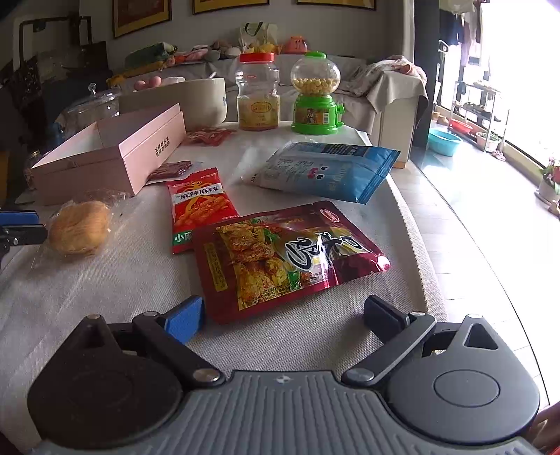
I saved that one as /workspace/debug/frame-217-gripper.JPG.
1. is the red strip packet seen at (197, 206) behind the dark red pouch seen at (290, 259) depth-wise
Yep.
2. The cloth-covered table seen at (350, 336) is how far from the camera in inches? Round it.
~5 in.
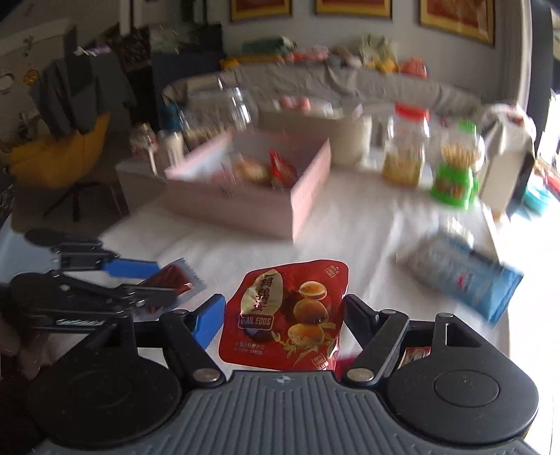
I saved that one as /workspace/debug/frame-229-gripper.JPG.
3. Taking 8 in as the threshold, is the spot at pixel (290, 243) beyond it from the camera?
Yep.
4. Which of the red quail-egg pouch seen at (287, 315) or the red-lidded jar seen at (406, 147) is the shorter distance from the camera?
The red quail-egg pouch.
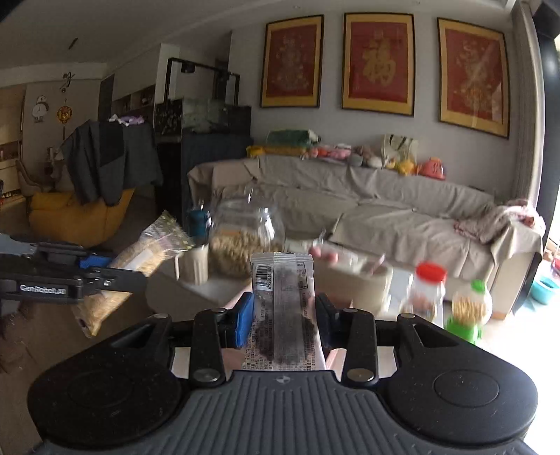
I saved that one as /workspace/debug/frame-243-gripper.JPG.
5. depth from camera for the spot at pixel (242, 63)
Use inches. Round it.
~100 in.
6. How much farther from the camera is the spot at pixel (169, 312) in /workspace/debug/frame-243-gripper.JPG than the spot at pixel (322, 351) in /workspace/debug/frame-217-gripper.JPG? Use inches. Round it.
32 in.
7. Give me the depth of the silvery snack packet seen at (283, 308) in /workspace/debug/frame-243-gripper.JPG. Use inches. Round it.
~5 in.
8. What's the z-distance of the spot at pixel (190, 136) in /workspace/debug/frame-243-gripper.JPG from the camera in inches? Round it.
~80 in.
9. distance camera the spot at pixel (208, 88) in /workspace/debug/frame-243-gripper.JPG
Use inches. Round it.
~108 in.
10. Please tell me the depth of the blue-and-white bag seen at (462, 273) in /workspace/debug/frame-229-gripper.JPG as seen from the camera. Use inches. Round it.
~9 in.
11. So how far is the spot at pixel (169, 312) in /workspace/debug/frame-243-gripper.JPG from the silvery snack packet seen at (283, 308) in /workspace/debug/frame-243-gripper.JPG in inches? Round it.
~38 in.
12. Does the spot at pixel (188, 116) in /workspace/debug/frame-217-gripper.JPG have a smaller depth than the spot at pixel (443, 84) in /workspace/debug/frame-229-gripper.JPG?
Yep.
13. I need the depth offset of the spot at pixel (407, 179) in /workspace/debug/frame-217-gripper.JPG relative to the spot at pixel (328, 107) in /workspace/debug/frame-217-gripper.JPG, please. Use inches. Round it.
~42 in.
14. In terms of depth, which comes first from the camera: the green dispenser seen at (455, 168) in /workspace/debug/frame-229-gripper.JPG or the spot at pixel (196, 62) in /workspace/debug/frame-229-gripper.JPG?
The green dispenser seen at (455, 168) in /workspace/debug/frame-229-gripper.JPG.
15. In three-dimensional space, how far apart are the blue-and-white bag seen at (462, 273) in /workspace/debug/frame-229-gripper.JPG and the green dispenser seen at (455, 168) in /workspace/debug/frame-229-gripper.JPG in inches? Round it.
~9 in.
